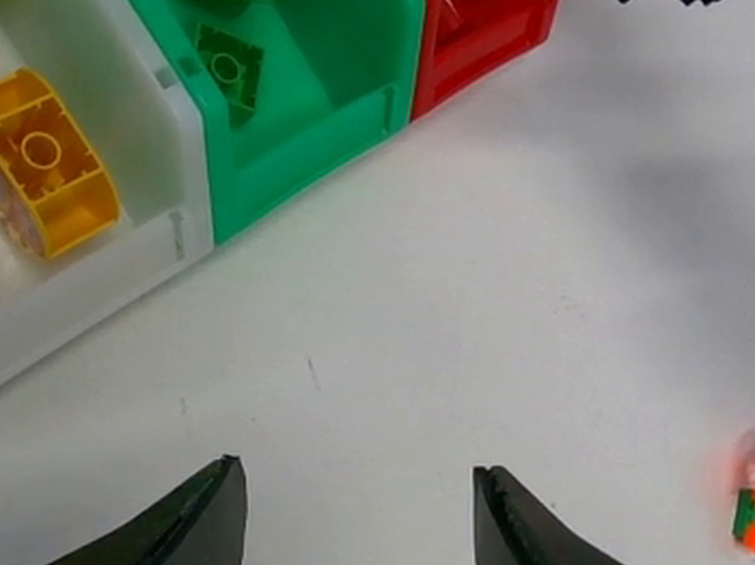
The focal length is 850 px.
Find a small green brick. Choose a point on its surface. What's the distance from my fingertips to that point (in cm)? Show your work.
Where the fingertips would meet: pixel (356, 479), depth ≈ 14.9 cm
Small green brick: pixel (231, 59), depth ≈ 36.0 cm
Ahead = object depth − fingertip depth = 36.0 − 14.9 = 21.1 cm
Right of the fingertips ≈ -6.2 cm
Down from the fingertips ≈ -15.4 cm
Distance = √(ahead² + right² + down²) = √(21.1² + (-6.2)² + (-15.4)²) = 26.8 cm
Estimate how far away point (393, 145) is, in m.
0.434
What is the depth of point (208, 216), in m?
0.325
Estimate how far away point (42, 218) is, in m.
0.297
